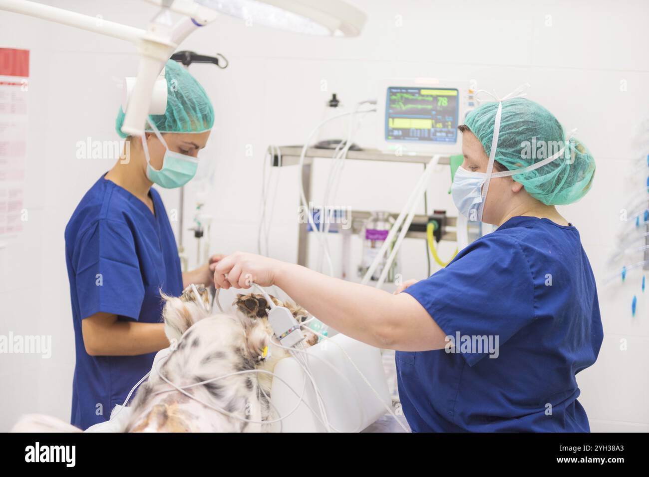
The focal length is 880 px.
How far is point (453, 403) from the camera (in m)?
1.646
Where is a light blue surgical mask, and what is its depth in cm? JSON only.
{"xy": [480, 181], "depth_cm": 176.5}
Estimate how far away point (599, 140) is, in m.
2.759
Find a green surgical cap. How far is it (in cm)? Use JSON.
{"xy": [534, 147], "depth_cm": 171.0}
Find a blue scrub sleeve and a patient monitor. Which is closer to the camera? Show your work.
Blue scrub sleeve: pixel (482, 292), depth: about 156.5 cm
Patient monitor: pixel (422, 115), depth: about 243.3 cm
Comparison: 156.5 < 243.3
Closer: blue scrub sleeve
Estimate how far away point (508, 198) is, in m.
1.754
